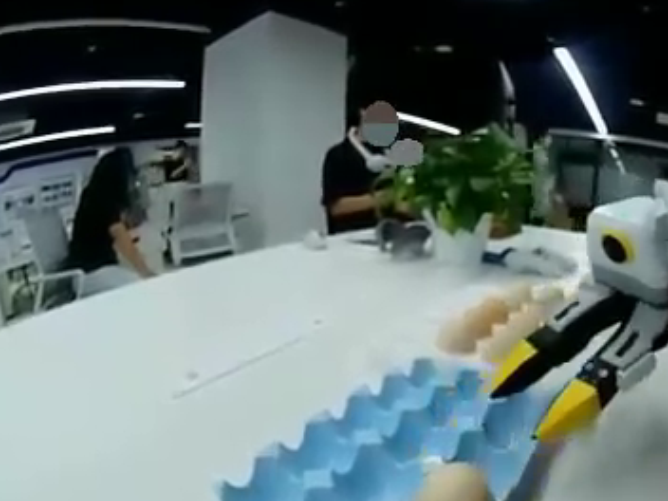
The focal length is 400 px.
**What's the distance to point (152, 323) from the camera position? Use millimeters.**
601 mm

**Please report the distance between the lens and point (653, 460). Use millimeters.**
208 mm

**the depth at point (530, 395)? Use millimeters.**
286 mm

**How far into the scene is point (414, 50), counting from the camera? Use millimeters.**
4232 mm

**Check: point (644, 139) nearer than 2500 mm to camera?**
no

